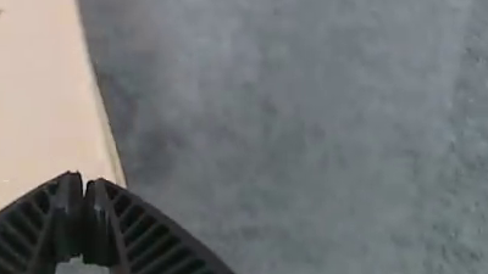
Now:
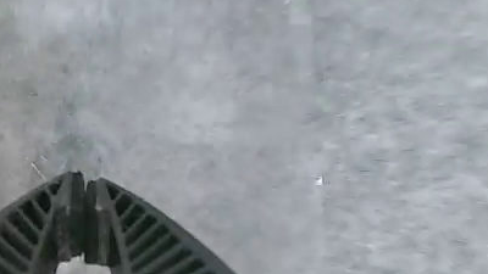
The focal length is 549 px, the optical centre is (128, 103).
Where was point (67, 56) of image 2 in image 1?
[289, 6]
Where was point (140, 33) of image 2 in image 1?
[345, 10]
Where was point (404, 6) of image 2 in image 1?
out of view
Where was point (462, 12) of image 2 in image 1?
out of view
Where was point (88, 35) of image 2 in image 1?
out of view
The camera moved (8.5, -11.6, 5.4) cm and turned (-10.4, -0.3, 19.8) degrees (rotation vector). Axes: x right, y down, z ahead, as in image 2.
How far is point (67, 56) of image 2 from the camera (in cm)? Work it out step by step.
Same point in image 1: (289, 6)
Lens distortion: small
With the camera's turn undone = (289, 6) rotated by (10.4, 0.3, -19.8) degrees = (239, -153)
Disparity in y = -153 − 56 = -209 px
Pixels from centre = -153 − 103 = -256 px
Depth = (focal length × move down − pixels from centre × move ahead) / disparity = (549 × (-11.6) − (-256) × 5.4) / (-209) = (-6368.4 − (-1382.4)) / (-209) = -4986 / (-209) = 23.9 cm
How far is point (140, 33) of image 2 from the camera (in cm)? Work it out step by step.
Same point in image 1: (345, 10)
Lens distortion: small
With the camera's turn undone = (345, 10) rotated by (10.4, 0.3, -19.8) degrees = (297, -170)
Disparity in y = -170 − 33 = -203 px
Pixels from centre = -170 − 103 = -273 px
Depth = (focal length × move down − pixels from centre × move ahead) / disparity = (549 × (-11.6) − (-273) × 5.4) / (-203) = (-6368.4 − (-1474.2)) / (-203) = -4894.2 / (-203) = 24.1 cm
